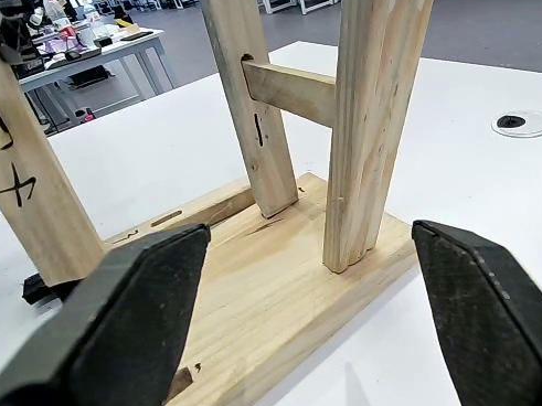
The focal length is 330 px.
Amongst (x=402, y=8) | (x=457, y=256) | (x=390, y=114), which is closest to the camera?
(x=457, y=256)

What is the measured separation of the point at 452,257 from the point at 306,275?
0.505ft

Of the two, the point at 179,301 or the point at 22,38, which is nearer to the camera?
the point at 179,301

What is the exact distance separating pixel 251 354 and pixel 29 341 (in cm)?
15.5

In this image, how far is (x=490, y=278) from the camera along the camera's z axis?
6.0cm

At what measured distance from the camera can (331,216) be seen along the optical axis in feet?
0.61

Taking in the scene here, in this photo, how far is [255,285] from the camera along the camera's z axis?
0.23 m

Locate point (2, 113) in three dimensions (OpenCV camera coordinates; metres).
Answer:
(-0.165, -0.055, 0.226)

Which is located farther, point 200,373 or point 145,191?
point 145,191

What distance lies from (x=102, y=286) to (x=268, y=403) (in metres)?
0.16

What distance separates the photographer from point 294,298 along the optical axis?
212 millimetres

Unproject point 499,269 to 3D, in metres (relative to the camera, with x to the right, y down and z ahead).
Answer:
(0.045, 0.013, 0.062)

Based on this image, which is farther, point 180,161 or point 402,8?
point 180,161

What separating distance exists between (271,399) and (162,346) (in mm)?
145

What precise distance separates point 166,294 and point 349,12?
0.371ft

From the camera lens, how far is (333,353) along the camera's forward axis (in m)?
0.20

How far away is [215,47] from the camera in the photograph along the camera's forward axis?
23.2 centimetres

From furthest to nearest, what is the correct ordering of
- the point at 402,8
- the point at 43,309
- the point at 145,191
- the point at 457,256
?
the point at 145,191 > the point at 43,309 > the point at 402,8 > the point at 457,256

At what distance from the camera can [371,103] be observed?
13.9cm

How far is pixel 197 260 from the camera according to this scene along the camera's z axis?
0.10 metres

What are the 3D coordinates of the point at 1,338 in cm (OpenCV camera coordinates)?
(-22.6, 11.4, 30.2)

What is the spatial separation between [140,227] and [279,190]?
0.498ft

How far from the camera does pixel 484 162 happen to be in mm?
297
